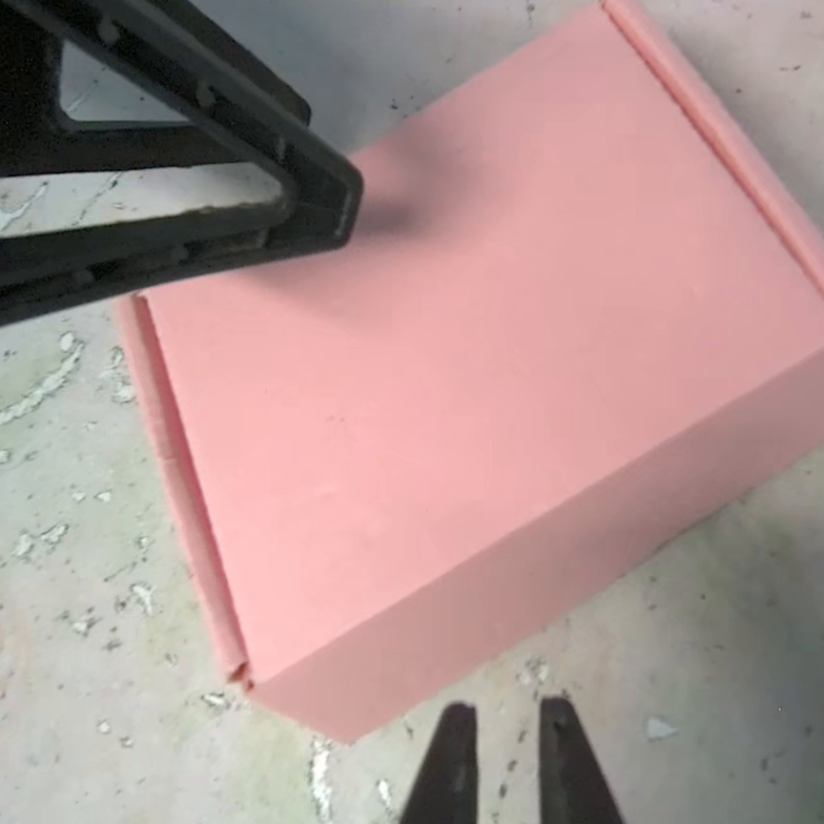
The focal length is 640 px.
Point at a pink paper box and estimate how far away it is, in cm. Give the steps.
Position in the image: (448, 413)
Opposite edges: (188, 557), (777, 181)
Apparent span = √((777 − 188)² + (557 − 181)²) = 699 px
Actual span ≈ 15.1 cm
Depth = focal length × actual span / apparent span = 640 × 15.1 / 699 = 13.8 cm
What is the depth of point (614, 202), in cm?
14.9
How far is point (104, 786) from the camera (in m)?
0.180
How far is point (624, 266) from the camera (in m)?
0.144
